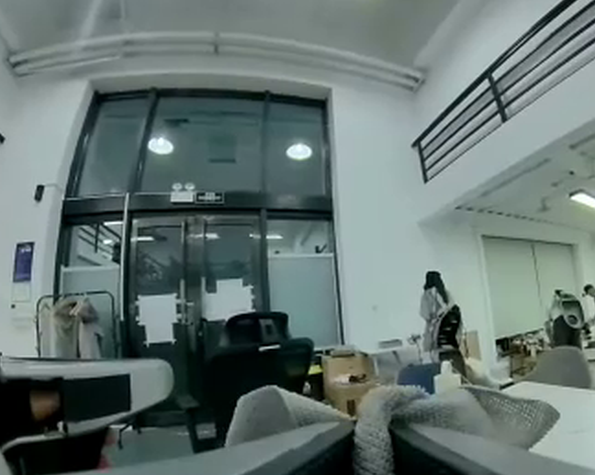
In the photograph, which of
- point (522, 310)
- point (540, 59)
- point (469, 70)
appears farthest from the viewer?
point (522, 310)

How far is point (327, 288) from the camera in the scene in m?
3.455

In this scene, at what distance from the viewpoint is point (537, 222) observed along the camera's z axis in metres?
4.052

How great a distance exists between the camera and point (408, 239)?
347.9cm

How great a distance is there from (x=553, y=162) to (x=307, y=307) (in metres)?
3.363

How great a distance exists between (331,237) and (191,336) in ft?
6.815

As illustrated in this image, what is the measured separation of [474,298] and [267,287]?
291.7 cm

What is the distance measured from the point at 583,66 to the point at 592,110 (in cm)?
40.3

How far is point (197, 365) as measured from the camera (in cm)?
295.9

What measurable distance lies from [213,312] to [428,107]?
4.037 metres

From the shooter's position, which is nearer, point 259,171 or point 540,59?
point 540,59

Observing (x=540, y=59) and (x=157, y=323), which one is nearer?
(x=540, y=59)

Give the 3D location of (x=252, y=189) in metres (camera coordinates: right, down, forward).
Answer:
(-0.577, -0.608, 3.671)

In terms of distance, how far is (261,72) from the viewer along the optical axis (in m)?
3.836

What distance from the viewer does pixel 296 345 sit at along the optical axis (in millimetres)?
1180

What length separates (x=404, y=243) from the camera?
3458mm

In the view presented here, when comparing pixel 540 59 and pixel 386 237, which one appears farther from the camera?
pixel 386 237

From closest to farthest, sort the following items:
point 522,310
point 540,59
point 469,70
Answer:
point 540,59
point 469,70
point 522,310

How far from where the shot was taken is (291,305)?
3321 mm

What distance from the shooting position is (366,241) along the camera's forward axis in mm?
3393

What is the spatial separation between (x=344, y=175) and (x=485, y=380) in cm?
314.3

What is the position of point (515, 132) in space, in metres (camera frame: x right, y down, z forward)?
(1.894, -1.064, 2.000)

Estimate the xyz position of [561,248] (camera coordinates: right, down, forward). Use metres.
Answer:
(5.466, 0.000, 4.165)
